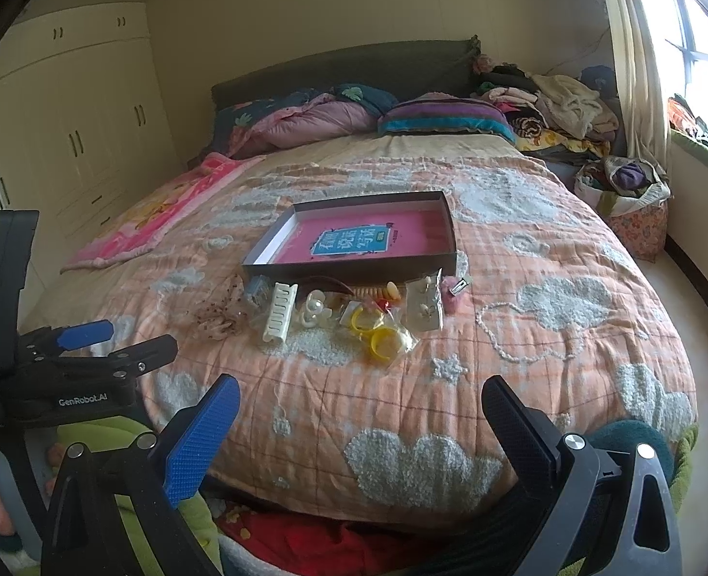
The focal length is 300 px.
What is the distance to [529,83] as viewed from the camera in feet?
4.252

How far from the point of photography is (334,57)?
68.06 inches

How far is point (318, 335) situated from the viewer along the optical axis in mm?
345

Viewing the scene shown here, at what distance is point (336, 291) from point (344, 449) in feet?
0.643

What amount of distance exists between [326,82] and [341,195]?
1752mm

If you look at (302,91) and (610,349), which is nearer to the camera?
(610,349)

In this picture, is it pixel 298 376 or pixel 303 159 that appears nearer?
pixel 298 376

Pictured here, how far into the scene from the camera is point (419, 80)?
1.689 meters

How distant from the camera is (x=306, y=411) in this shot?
270 mm

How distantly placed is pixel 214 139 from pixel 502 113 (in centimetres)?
154.3

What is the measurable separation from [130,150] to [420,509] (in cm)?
307.1

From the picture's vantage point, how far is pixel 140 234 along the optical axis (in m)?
0.766

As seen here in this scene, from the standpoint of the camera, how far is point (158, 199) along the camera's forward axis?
118.8cm

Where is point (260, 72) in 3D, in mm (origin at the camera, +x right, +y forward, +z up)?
(-777, 1873, 1764)

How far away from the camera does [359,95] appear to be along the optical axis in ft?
4.193

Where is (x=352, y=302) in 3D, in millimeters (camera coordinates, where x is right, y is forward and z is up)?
(-2, 370, -17)

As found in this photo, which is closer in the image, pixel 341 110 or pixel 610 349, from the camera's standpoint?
pixel 610 349

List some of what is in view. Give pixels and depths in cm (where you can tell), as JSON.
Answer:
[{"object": "curtained window", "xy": [692, 51]}, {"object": "bed", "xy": [412, 364], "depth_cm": 28.8}, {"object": "dark headboard", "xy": [339, 70], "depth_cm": 176.8}]
